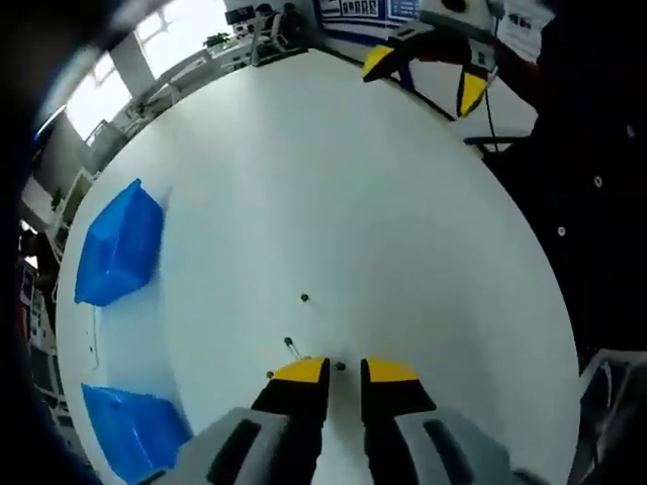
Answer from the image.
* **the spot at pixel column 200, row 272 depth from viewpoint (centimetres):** 15
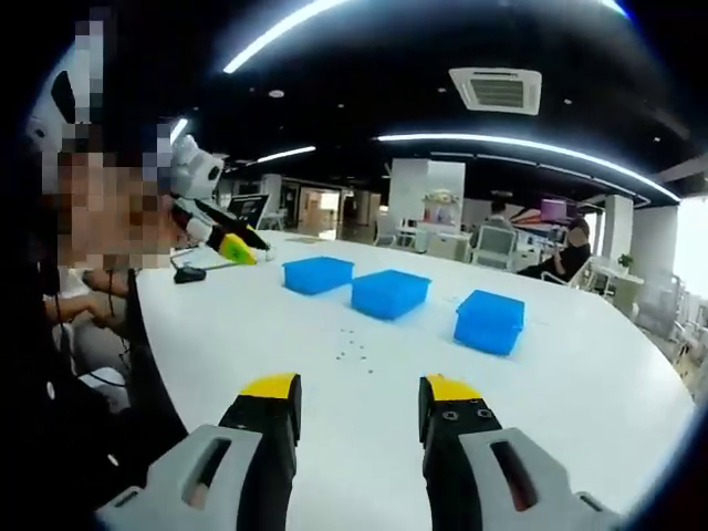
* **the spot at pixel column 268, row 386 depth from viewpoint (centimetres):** 9
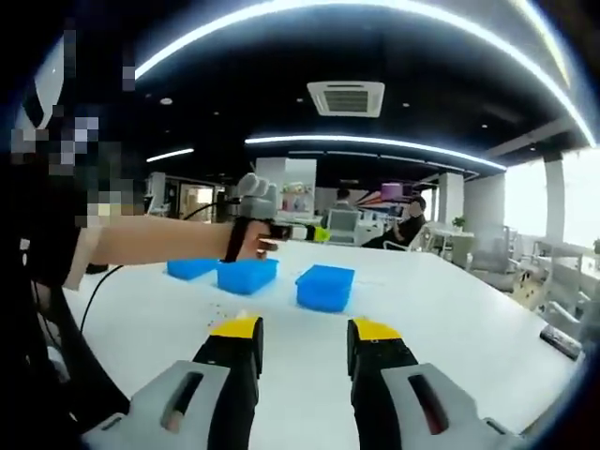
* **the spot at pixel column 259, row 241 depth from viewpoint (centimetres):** 33
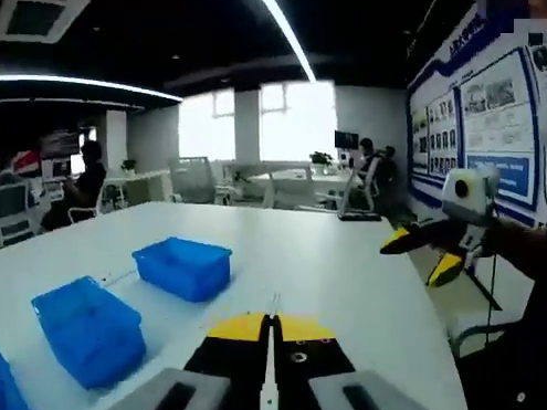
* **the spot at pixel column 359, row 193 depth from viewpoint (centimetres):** 236
